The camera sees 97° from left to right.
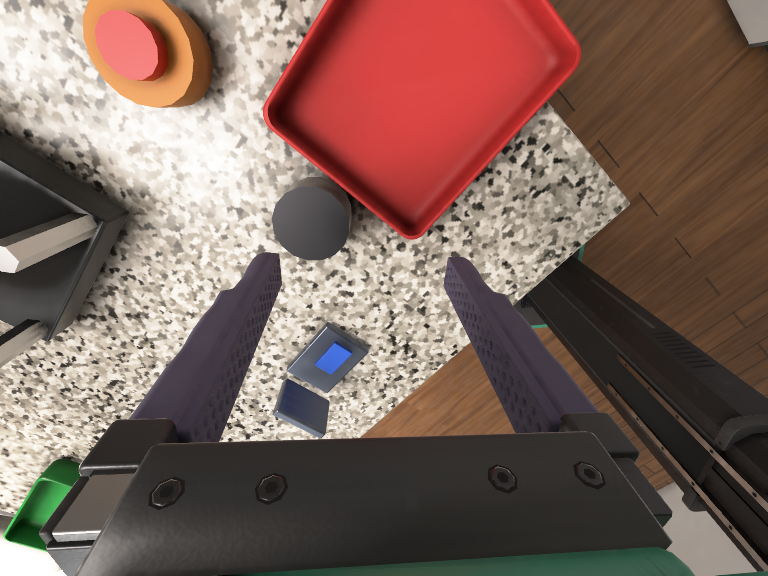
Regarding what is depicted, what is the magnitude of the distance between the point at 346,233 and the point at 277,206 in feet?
0.145

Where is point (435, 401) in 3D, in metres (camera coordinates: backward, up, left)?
(-1.616, -0.541, -0.245)

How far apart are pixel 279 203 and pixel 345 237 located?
0.044m

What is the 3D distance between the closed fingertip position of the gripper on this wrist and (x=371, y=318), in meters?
0.121

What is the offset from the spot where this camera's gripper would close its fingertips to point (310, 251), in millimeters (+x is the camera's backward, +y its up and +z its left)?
(-51, 15, 38)

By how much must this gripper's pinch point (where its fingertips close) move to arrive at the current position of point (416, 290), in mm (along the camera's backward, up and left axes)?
(-105, -11, -36)

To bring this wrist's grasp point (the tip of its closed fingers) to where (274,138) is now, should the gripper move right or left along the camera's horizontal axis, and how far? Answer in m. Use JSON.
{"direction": "left", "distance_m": 0.060}

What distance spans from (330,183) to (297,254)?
0.051m

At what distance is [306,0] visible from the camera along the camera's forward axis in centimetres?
18.5

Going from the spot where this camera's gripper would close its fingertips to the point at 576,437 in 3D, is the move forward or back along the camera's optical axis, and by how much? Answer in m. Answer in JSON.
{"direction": "back", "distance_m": 0.104}

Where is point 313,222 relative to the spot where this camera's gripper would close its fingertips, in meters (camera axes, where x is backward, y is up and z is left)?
(-0.043, 0.032, 0.034)

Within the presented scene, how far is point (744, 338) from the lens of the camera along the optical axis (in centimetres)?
151.0

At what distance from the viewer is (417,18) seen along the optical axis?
0.617 ft

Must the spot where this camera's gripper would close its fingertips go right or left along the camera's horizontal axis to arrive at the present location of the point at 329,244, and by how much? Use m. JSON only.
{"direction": "left", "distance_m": 0.026}

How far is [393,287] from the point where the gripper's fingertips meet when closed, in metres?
0.105

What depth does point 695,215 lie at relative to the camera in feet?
4.026

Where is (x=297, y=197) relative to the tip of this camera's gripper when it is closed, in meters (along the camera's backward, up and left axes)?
(-0.035, 0.045, 0.042)

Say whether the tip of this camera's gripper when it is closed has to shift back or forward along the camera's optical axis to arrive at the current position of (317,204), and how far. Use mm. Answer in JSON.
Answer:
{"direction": "forward", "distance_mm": 37}

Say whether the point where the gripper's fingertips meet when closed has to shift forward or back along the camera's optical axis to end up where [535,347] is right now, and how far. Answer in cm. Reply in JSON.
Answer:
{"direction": "back", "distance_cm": 6.3}

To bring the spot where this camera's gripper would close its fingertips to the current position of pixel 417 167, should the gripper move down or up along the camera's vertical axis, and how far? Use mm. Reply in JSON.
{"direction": "up", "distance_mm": 71}
